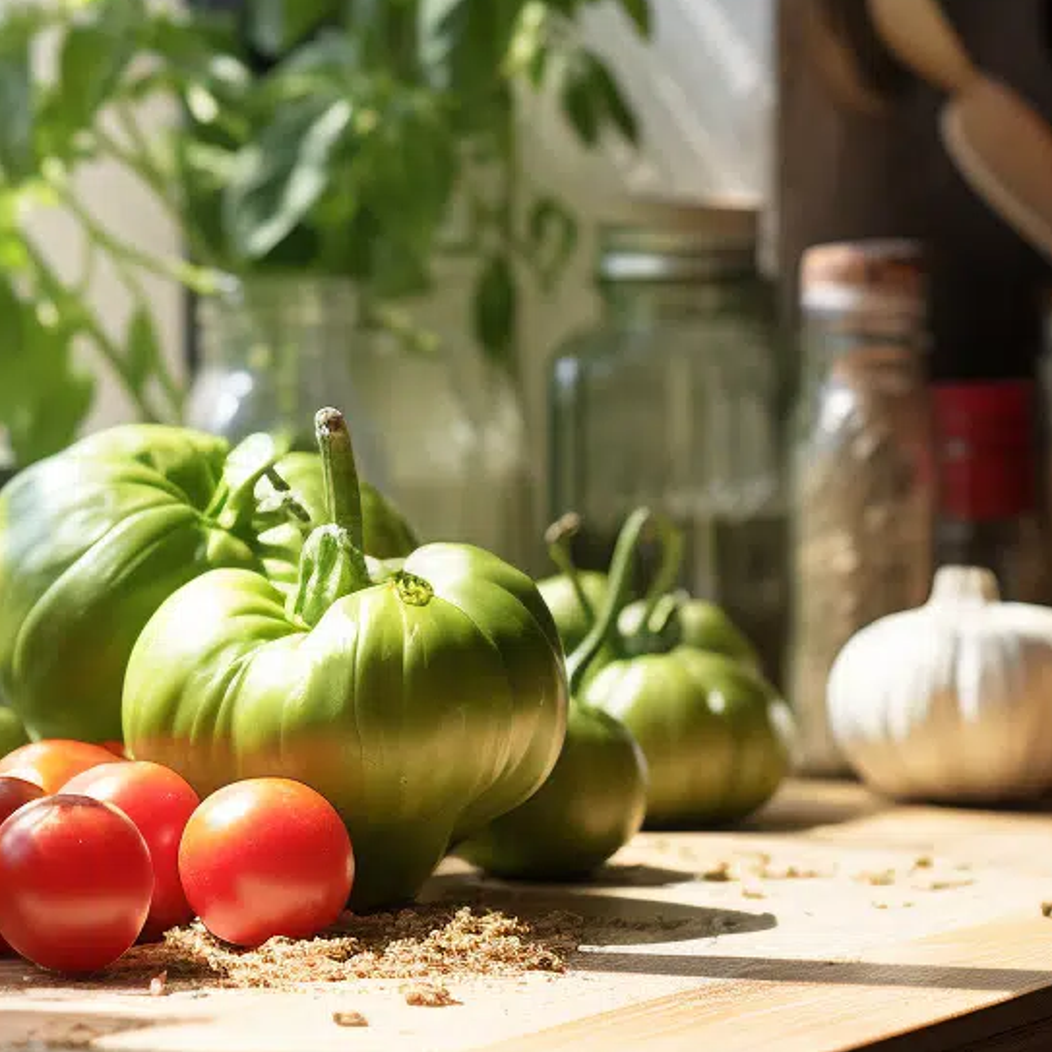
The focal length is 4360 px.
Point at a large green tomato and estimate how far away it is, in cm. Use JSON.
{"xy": [361, 690], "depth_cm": 106.2}
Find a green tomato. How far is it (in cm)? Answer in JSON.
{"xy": [124, 556], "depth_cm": 114.1}
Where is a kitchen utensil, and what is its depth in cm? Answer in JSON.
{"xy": [996, 132], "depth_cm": 143.8}
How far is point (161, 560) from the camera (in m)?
1.142
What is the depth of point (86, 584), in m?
1.140
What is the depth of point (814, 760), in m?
1.352
